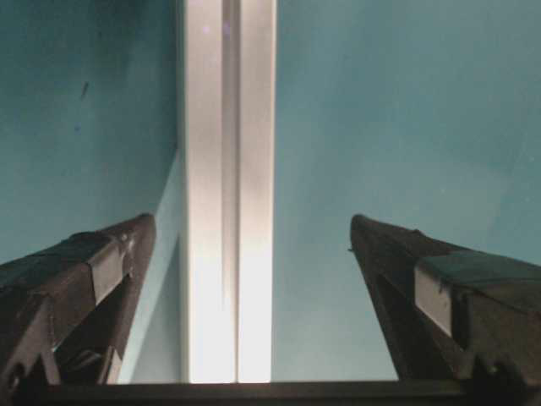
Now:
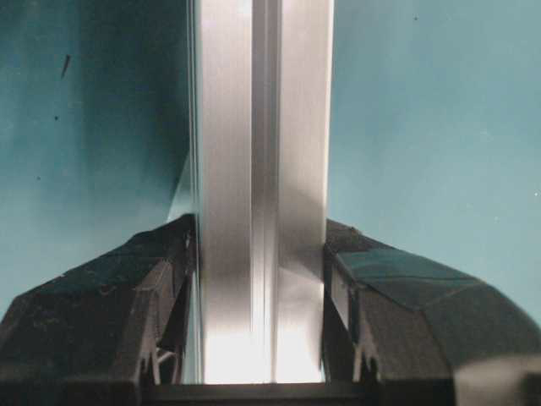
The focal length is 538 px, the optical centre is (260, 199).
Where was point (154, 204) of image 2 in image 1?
[149, 196]
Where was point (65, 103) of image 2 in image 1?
[84, 118]
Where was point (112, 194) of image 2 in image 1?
[118, 188]
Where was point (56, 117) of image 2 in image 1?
[76, 129]
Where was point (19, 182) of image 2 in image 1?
[47, 177]
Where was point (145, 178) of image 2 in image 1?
[143, 176]
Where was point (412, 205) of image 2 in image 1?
[350, 200]
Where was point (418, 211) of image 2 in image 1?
[355, 205]
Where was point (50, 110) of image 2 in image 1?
[72, 123]
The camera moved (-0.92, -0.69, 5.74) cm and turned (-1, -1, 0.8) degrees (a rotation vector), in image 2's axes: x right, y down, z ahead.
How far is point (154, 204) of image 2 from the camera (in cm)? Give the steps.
Same point in image 1: (149, 196)
Lens distortion: small
With the camera's turn undone = (149, 196) rotated by (1, 1, -0.8) degrees = (159, 188)
Shift in y = 188 - 204 = -16 px
Pixels from centre = 188 - 199 = -11 px
Depth = (focal length · move down - pixels from centre · move ahead) / shift = (538 · (-0.69) - (-11) · 5.74) / (-16) = (-371.22 - (-63.14)) / (-16) = -308.08 / (-16) = 19.3 cm
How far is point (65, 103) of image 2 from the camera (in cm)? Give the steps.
Same point in image 1: (84, 118)
Lens distortion: small
With the camera's turn undone = (84, 118) rotated by (1, 1, -0.8) degrees = (93, 111)
Shift in x = 93 - 65 = 28 px
Pixels from centre = 93 - 260 = -167 px
Depth = (focal length · move right - pixels from centre · move ahead) / shift = (538 · (-0.92) - (-167) · 5.74) / 28 = (-494.96 - (-958.58)) / 28 = 463.62 / 28 = 16.6 cm
